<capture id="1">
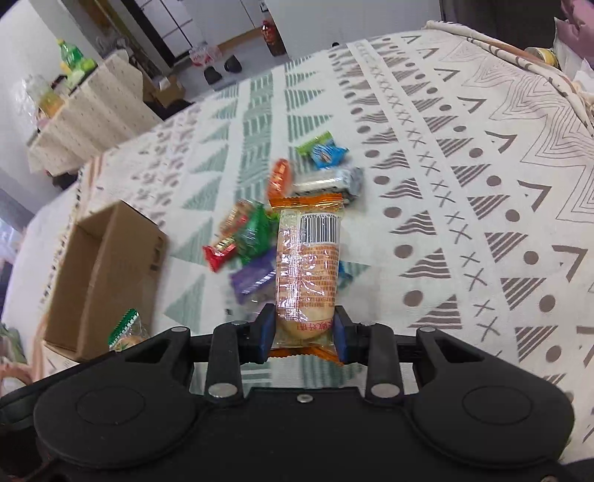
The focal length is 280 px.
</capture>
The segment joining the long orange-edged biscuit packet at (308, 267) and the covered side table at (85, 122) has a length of 40.3 inches.
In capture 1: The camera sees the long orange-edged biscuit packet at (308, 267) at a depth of 5.5 inches.
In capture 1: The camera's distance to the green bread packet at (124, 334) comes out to 7.0 inches.
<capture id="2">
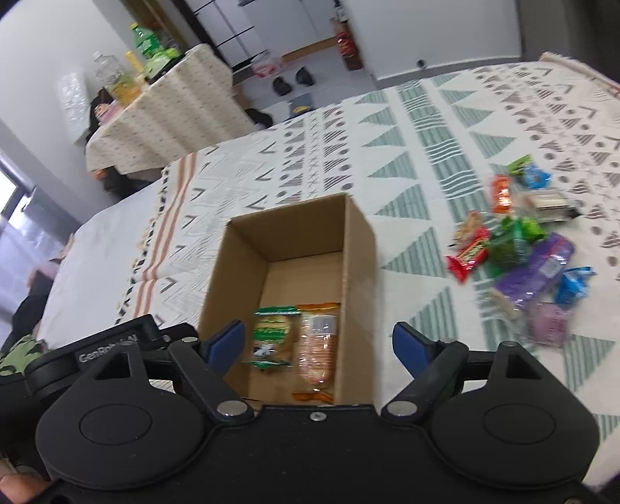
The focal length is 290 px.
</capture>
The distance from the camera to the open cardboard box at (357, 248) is 10.3 inches.
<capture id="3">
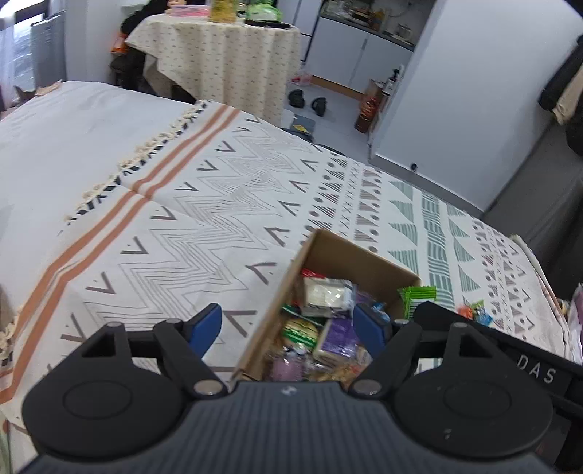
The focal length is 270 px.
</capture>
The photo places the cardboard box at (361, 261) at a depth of 13.4 inches.
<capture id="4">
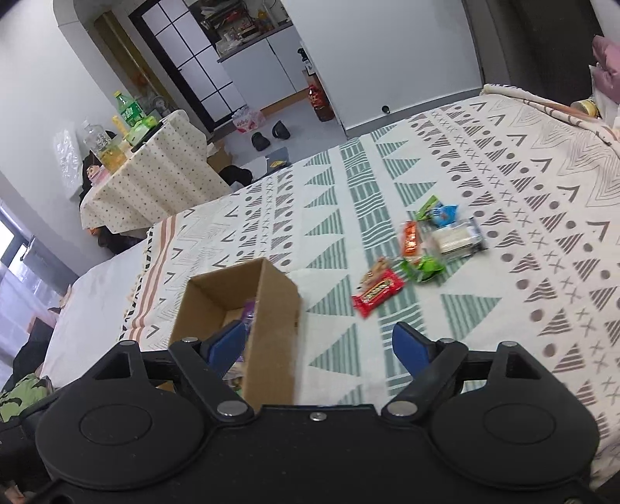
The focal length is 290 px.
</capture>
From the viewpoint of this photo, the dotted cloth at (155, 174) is 33.8 inches away.
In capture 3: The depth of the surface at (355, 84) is 90.7 inches.
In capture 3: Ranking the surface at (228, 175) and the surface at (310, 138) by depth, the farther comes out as the surface at (310, 138).
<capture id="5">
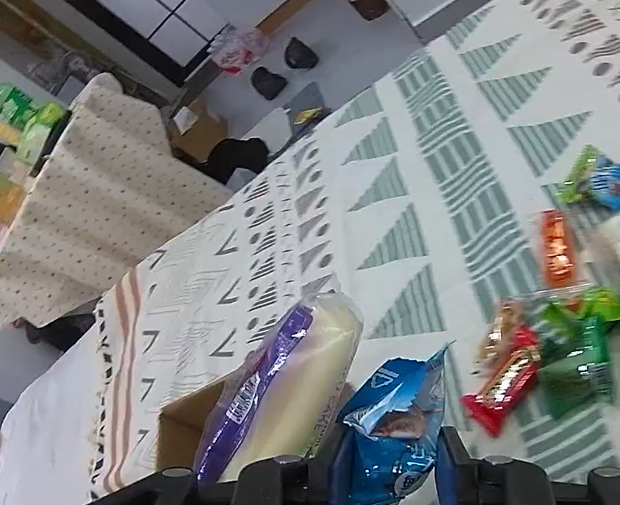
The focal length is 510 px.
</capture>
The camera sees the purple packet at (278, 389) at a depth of 6.8 inches.
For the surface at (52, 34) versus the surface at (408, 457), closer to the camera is the surface at (408, 457).
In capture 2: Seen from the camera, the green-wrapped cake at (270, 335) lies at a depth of 12.1 inches.
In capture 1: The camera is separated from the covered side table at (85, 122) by 26.2 inches.
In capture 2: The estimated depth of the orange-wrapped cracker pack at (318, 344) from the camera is 10.8 inches.
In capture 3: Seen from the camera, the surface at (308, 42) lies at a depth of 94.4 inches.
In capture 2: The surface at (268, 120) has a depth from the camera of 62.5 inches.
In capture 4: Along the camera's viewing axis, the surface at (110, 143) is 29.7 inches out.
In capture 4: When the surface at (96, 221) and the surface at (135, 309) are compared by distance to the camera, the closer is the surface at (135, 309).
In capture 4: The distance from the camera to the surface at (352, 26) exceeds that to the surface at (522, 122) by 27.1 inches.
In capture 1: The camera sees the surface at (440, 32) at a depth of 15.9 inches.
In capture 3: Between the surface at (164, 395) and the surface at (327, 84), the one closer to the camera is the surface at (164, 395).
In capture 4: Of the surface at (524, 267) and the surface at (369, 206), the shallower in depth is the surface at (524, 267).
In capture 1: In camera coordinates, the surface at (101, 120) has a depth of 27.7 inches.
